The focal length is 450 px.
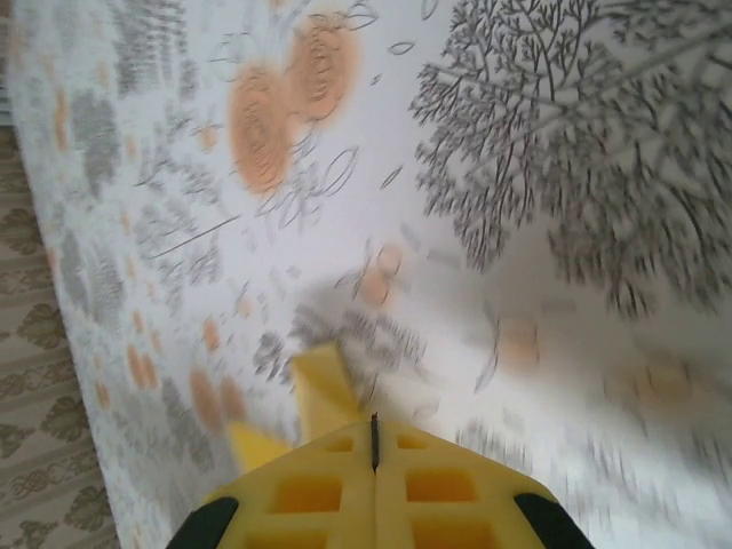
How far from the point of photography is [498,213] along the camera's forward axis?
0.100m

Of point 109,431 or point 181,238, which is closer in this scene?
point 181,238

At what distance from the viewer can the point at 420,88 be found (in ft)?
0.358

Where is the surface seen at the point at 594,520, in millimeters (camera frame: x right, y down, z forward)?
(50, 55, 98)

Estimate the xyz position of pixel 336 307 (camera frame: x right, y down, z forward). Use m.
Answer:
(-0.011, 0.011, 0.151)

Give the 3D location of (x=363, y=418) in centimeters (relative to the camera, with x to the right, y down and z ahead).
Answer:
(-0.2, 4.8, 15.0)

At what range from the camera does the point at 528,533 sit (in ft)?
0.175

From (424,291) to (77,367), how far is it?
2.238 feet

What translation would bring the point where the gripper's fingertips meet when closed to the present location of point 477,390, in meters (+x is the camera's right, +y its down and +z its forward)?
(0.027, -0.006, 0.021)

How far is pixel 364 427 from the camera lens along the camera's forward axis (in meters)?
0.086

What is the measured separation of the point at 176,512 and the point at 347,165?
1.212ft

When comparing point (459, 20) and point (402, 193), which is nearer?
point (459, 20)

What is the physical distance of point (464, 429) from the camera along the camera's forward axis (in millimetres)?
120

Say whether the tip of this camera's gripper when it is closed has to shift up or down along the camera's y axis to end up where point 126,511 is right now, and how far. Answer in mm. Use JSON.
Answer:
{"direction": "down", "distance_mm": 269}

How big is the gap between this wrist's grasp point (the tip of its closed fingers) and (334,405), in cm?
5.9

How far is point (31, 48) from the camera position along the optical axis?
0.440m

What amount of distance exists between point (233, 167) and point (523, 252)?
0.131 meters

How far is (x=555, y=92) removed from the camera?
0.086 meters

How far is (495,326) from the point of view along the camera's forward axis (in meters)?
0.107

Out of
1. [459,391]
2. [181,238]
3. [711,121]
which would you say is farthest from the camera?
[181,238]

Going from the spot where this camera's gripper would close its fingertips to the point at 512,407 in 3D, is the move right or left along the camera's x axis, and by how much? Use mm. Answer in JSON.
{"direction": "right", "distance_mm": 33}

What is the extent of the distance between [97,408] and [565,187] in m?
0.645

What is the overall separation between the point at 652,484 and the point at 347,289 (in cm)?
9.3

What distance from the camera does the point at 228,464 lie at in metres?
0.258

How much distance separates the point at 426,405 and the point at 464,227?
5.4 centimetres

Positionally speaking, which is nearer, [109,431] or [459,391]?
[459,391]

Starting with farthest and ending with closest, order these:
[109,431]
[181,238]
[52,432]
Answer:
[52,432], [109,431], [181,238]
